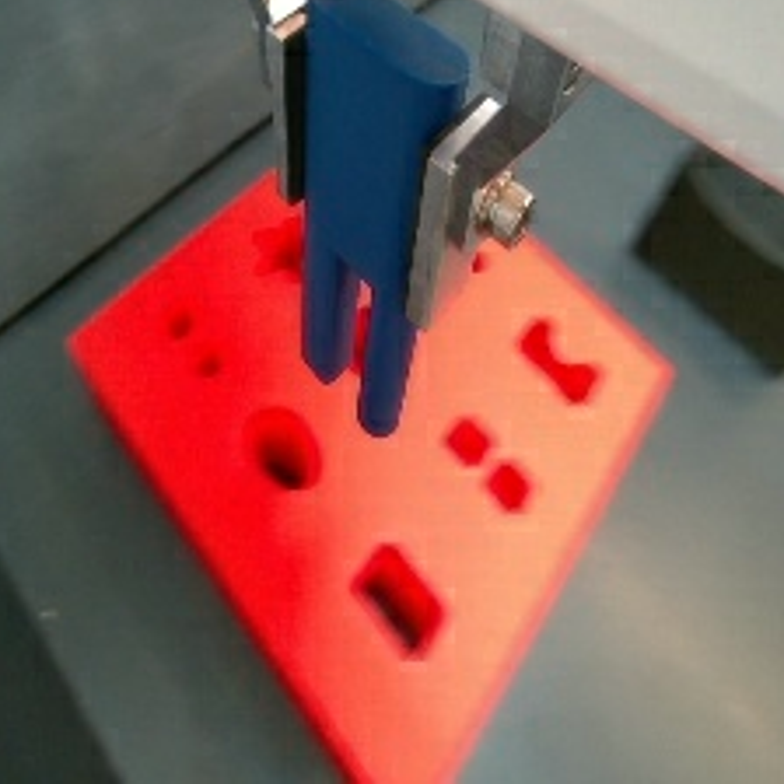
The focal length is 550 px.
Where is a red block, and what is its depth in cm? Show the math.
Pixel: (397, 586)
Edges: (226, 583), (589, 292)
Span in pixels = √((589 − 226)² + (583 − 292)²) = 465 px
Actual span ≈ 23.6 cm
Distance from the camera = focal length × actual span ÷ span in pixels = 550 × 23.6 ÷ 465 = 27.9 cm
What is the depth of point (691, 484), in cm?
33.0
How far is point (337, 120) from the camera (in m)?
0.126
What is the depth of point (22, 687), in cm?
22.2
